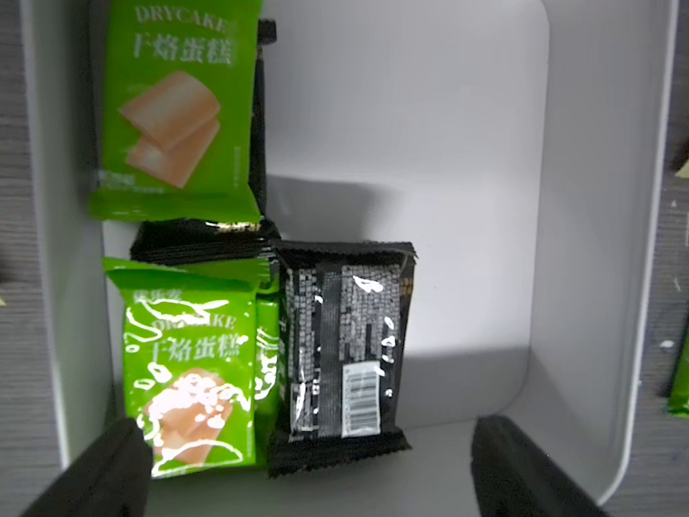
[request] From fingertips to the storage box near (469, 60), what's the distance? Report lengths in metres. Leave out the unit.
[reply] 0.153
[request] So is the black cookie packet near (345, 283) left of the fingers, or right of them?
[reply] right
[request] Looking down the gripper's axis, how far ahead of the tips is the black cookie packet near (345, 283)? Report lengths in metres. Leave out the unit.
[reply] 0.061
